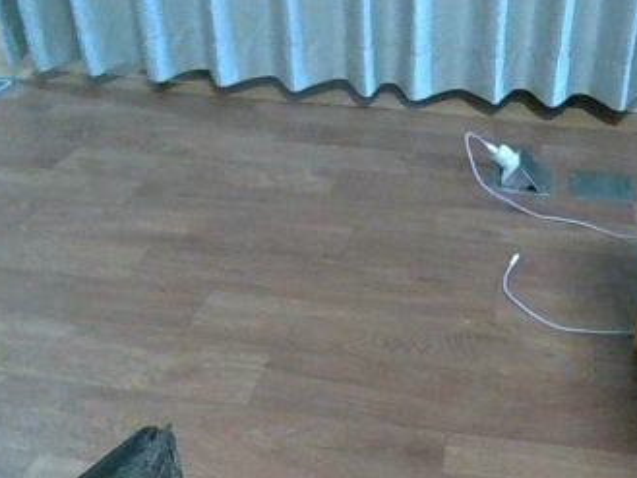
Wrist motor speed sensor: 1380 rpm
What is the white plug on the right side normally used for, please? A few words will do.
Connecting a device to power

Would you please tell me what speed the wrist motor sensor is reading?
The wrist motor speed sensor reads 1380 rpm.

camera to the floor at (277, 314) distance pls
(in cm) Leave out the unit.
109

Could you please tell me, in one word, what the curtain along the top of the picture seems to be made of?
Fabric

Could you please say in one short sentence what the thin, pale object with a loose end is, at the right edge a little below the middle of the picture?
It is a white cable.

